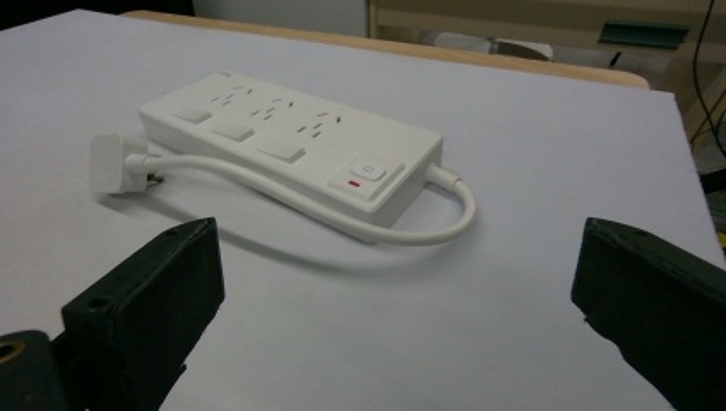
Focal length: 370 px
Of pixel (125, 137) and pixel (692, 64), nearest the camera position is pixel (125, 137).
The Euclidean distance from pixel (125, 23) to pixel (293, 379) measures 59.5 centimetres.
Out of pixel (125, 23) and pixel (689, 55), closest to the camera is pixel (125, 23).
